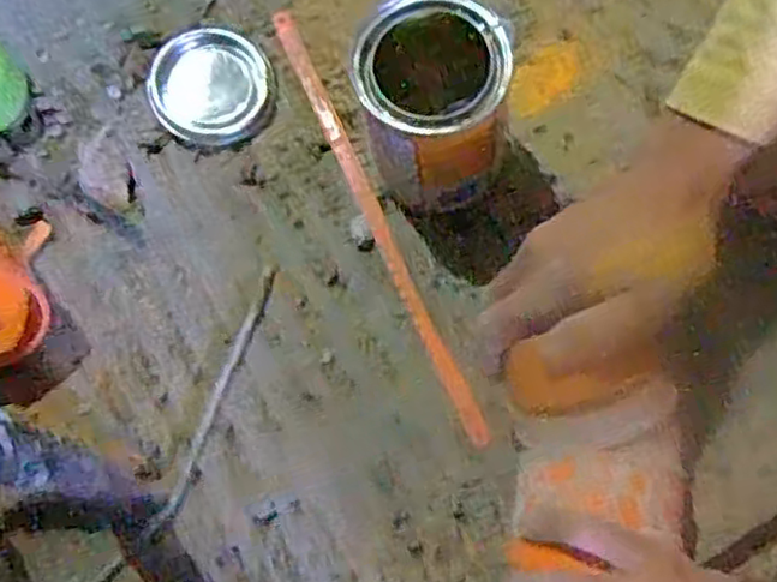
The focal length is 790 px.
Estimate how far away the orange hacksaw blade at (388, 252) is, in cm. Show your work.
Edges: (276, 12), (486, 446)
True size ≈ 30.2 cm
Size in the image = √((486 − 276)² + (446 − 12)²) = 482 px
Distance = focal length × true size / size in the image = 790 × 30.2 / 482 = 49.5 cm
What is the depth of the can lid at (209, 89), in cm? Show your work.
Edges: (144, 89), (275, 89)
True size ≈ 8.3 cm
Size in the image = 275 − 144 = 131 px
Distance = focal length × true size / size in the image = 790 × 8.3 / 131 = 50.1 cm
